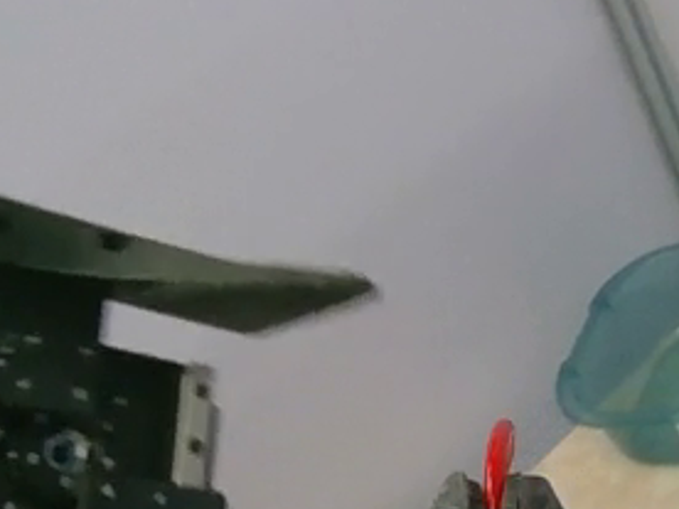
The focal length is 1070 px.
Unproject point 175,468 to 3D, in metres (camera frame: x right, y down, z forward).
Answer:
(-0.053, 0.072, 0.367)

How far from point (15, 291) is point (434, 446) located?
2.224 feet

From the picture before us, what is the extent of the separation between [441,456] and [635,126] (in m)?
0.378

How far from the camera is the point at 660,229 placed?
1069mm

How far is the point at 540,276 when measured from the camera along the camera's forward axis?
100.8cm

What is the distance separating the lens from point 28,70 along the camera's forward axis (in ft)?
2.589

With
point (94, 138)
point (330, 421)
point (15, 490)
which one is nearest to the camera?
point (15, 490)

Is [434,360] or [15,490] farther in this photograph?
[434,360]

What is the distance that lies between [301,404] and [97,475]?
1.886 ft

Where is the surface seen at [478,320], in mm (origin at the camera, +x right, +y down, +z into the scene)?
(131, 62, 981)

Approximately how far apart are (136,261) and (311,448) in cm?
60.0

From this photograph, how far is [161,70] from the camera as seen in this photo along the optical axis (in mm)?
830

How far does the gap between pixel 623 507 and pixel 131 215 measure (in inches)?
18.08

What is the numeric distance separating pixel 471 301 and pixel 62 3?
1.365ft

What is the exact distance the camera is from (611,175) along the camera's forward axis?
1.032 metres

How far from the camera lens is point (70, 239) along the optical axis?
0.345m

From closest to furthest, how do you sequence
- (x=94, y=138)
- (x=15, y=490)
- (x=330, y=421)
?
(x=15, y=490) → (x=94, y=138) → (x=330, y=421)

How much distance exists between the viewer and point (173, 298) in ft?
1.141

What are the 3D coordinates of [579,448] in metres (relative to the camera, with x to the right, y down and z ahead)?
(0.223, 0.180, 0.959)

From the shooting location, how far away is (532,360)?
1015mm

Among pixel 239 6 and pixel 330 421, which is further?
pixel 330 421

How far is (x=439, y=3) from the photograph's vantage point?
3.042 ft
